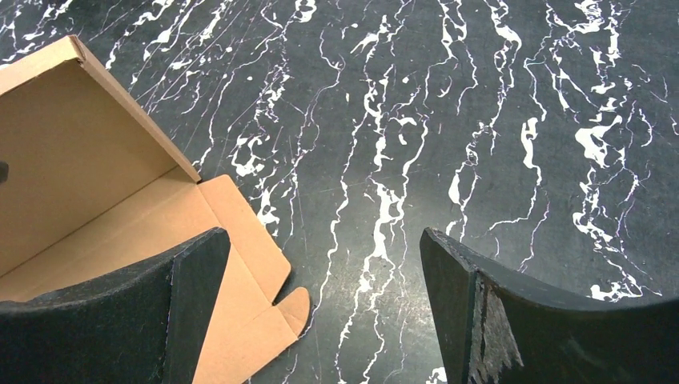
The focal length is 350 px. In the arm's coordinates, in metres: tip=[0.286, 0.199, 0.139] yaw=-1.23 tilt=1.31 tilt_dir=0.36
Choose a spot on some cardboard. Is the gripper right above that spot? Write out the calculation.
Cardboard: at (105, 202)
Going straight down, the gripper lands at: (343, 288)
Error right in the image ~ -0.198 m
Error up in the image ~ 0.072 m
Image right, in the arm's axes = (cos(yaw), sin(yaw)) = (cos(-1.23), sin(-1.23)) = (0.334, -0.942)
Image up, in the arm's axes = (-sin(yaw), cos(yaw)) = (0.942, 0.334)
Move = error right * image right + error up * image up = -0.198 * (0.334, -0.942) + 0.072 * (0.942, 0.334) = (0.002, 0.211) m
Goal = tip + move = (0.286, 0.199) + (0.002, 0.211) = (0.288, 0.410) m
Length of the move = sqrt(0.002**2 + 0.211**2) = 0.211 m
Lined up (within 0.02 m)? 0.211 >= 0.02, so no
